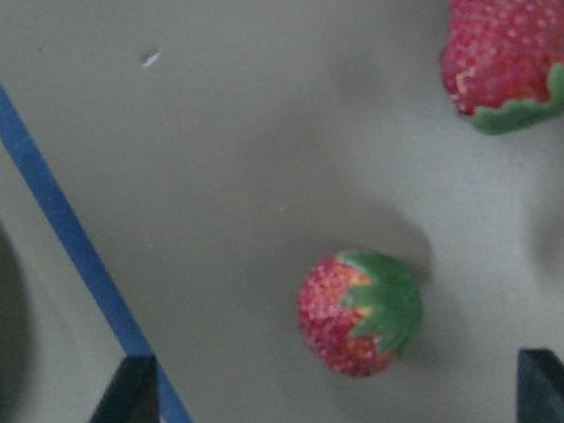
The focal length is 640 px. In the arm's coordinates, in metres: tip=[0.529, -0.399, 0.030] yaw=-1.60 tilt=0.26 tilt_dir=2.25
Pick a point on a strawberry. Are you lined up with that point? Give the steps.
Strawberry: at (519, 58)
Where the gripper would land: (334, 370)
Error right in the picture: about 0.037 m
Error up in the picture: about 0.080 m
Picture right, in the arm's axes = (cos(yaw), sin(yaw)) = (cos(-1.60), sin(-1.60)) = (-0.029, -1.000)
Picture up, in the arm's axes = (-sin(yaw), cos(yaw)) = (1.000, -0.029)
Move = error right * picture right + error up * picture up = 0.037 * (-0.029, -1.000) + 0.080 * (1.000, -0.029) = (0.079, -0.039) m
New position = tip + move = (0.529, -0.399) + (0.079, -0.039) = (0.608, -0.438) m
Distance to move = sqrt(0.079^2 + (-0.039)^2) = 0.088 m
Lined up (within 0.02 m)? 0.088 >= 0.02, so no
